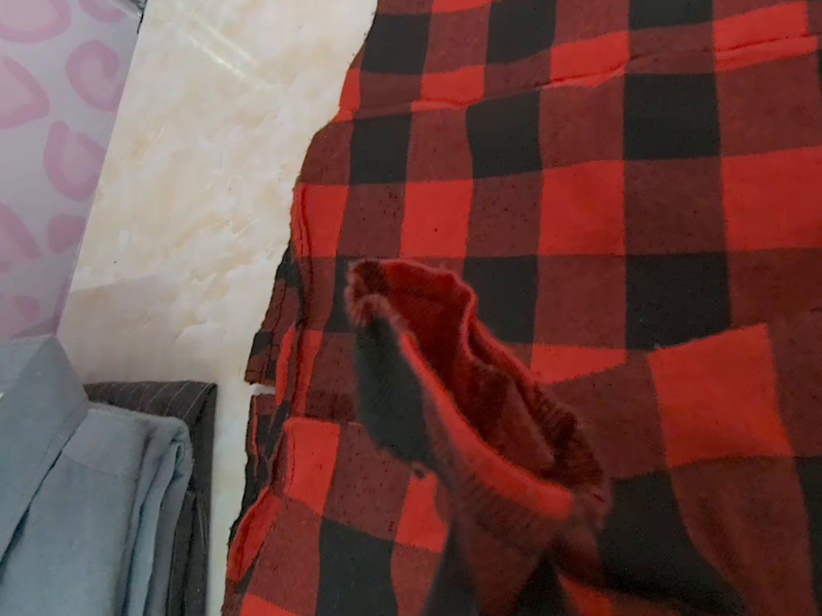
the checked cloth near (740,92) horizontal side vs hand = right
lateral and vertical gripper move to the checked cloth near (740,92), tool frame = right: 11.2 centimetres / up: 3.4 centimetres
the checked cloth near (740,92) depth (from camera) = 23.2 centimetres
